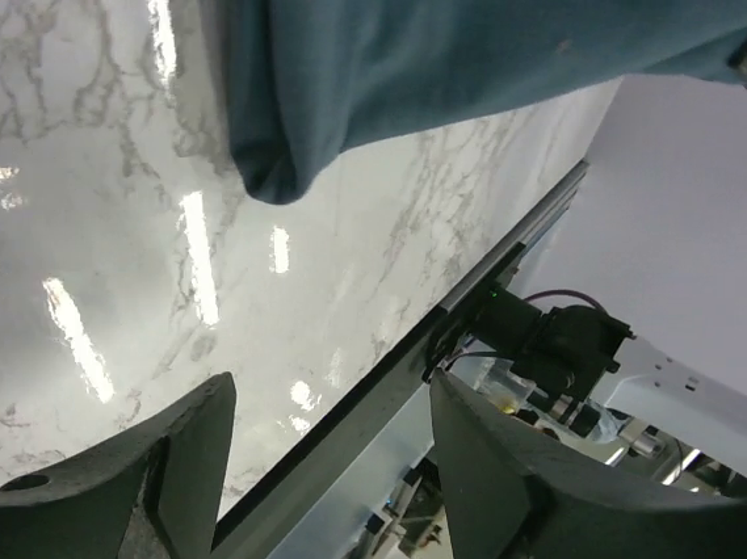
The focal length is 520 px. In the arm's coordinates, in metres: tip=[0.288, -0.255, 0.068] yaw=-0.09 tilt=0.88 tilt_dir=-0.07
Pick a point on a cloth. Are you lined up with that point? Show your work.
Cloth: at (331, 78)
Going straight down, the gripper lands at: (191, 285)
Offset right in the image ≈ 0.052 m
Offset up in the image ≈ 0.058 m
Image right, in the arm's axes = (cos(yaw), sin(yaw)) = (cos(-0.09), sin(-0.09)) = (0.996, -0.090)
Image up, in the arm's axes = (-sin(yaw), cos(yaw)) = (0.090, 0.996)
Move = offset right * image right + offset up * image up = 0.052 * (0.996, -0.090) + 0.058 * (0.090, 0.996) = (0.057, 0.053) m
Goal = tip + move = (0.288, -0.255) + (0.057, 0.053) = (0.345, -0.202) m
Length of the move = sqrt(0.057^2 + 0.053^2) = 0.078 m
Lined up (within 0.02 m)? 0.078 >= 0.02, so no
